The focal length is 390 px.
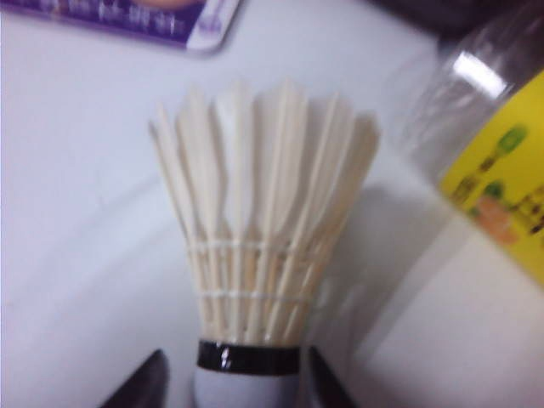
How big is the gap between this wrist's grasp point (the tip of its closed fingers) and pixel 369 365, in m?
0.043

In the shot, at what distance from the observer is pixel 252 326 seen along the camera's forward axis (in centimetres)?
9.2

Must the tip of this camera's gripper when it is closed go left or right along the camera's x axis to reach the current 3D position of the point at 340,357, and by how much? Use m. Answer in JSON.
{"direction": "right", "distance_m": 0.028}

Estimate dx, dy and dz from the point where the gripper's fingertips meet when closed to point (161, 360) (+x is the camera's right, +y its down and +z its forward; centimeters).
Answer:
(-2.5, 0.9, 1.8)

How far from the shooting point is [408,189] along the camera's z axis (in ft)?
0.477

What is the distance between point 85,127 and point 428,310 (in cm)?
14.2

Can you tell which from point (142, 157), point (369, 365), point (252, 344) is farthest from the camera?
point (142, 157)

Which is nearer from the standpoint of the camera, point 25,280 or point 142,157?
point 25,280

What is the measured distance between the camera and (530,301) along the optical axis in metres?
0.127

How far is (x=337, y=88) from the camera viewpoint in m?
0.169

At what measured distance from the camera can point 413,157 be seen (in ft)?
0.502

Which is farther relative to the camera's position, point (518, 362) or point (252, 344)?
point (518, 362)

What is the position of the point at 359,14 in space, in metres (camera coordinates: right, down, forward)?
(0.041, -0.093, 0.193)

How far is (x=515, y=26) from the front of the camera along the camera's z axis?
110mm

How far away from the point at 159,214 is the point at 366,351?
82 millimetres

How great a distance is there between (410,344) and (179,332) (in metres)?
0.070

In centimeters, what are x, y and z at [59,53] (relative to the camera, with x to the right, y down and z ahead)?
(-9.6, -6.6, 17.0)

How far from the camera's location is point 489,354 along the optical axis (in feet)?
0.388

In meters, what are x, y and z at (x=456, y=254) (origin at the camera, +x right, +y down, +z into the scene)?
(0.062, 0.018, 0.134)

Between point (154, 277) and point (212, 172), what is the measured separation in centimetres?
5.1

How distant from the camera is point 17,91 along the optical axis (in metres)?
0.159

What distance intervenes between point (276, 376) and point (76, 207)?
92mm

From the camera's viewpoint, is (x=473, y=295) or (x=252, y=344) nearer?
(x=252, y=344)

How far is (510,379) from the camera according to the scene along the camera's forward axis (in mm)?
115

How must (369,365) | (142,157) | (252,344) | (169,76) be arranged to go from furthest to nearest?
1. (169,76)
2. (142,157)
3. (369,365)
4. (252,344)
